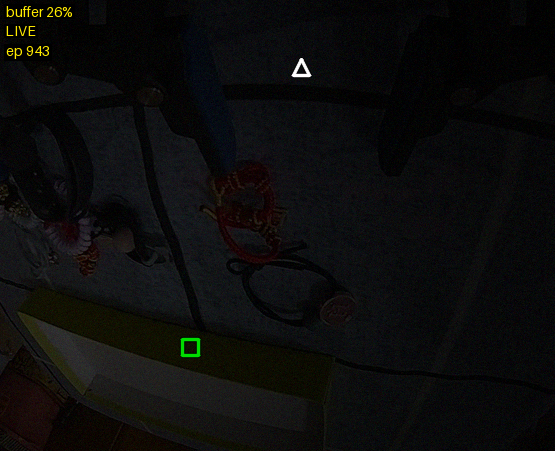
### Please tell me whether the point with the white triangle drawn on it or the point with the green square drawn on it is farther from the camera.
The point with the green square drawn on it.

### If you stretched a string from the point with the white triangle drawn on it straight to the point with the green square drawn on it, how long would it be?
About 0.180 meters.

